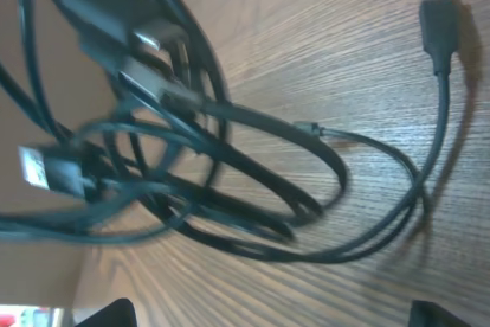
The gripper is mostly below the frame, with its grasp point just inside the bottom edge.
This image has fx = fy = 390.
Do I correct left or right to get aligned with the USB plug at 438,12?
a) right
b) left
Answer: a)
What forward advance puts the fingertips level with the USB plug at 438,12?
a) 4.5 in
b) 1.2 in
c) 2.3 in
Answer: a)
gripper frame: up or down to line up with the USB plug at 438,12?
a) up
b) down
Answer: a)
